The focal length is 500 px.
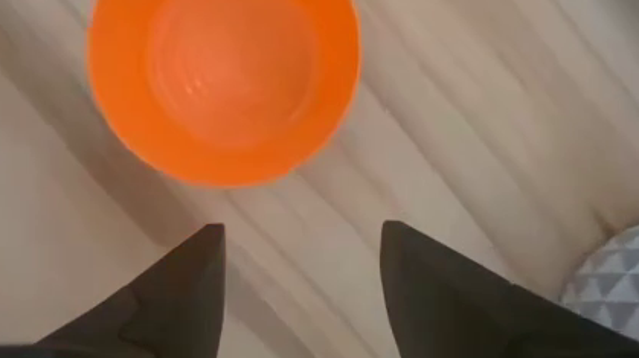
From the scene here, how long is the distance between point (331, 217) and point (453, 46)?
0.109m

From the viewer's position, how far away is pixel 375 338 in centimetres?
28.3

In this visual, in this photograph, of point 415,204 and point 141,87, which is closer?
point 141,87

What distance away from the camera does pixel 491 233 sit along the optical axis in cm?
27.7

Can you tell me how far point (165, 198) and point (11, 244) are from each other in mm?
93

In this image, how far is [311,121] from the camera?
0.240 meters

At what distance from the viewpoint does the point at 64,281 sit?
0.874ft

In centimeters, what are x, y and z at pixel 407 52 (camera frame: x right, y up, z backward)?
(4.5, 6.5, -25.9)

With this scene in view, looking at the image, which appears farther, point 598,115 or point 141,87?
point 598,115

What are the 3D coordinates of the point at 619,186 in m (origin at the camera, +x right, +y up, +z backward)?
(0.156, -0.004, -0.278)

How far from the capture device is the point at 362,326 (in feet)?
0.922

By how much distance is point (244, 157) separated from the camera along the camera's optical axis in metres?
0.247

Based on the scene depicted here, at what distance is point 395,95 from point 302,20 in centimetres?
6.2

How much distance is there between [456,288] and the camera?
78 mm

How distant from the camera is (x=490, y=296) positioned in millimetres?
76

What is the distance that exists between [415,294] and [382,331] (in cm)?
20.2

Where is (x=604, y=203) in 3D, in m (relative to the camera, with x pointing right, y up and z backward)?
(0.149, -0.012, -0.279)

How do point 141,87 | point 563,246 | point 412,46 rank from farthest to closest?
point 563,246 > point 412,46 > point 141,87

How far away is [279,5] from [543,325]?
215mm

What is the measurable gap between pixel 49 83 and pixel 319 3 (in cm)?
14.9

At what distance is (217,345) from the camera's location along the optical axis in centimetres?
9.3

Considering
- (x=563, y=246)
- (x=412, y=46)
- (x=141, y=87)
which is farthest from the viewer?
(x=563, y=246)
